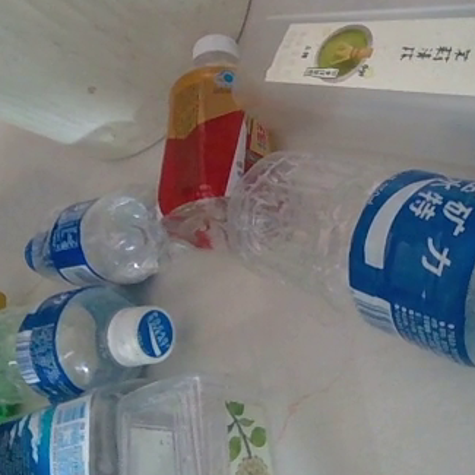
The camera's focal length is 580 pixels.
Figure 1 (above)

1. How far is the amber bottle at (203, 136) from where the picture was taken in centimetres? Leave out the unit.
30.1
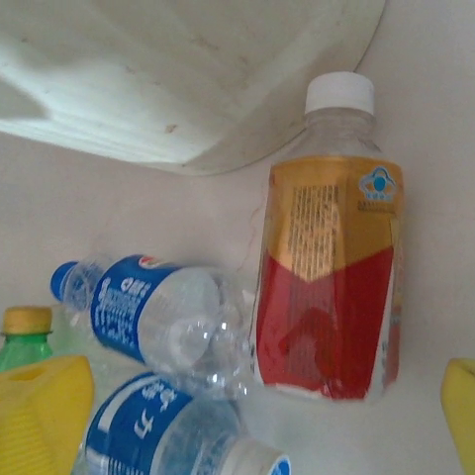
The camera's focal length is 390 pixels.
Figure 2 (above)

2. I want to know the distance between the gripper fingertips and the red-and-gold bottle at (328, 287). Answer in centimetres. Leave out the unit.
5.3
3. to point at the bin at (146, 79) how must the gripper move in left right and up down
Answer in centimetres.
4.1 to the left, 6.1 up
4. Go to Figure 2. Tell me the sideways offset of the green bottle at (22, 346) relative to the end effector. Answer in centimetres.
16.4 to the left
